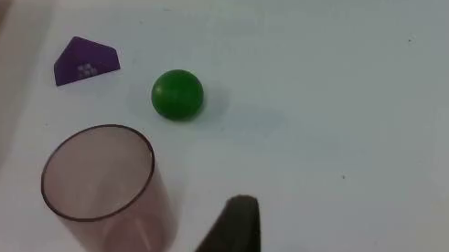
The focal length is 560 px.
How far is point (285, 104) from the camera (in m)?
0.502
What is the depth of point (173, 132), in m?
0.483
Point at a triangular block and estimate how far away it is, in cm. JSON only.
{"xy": [86, 60], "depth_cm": 53.1}
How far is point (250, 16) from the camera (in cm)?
58.0
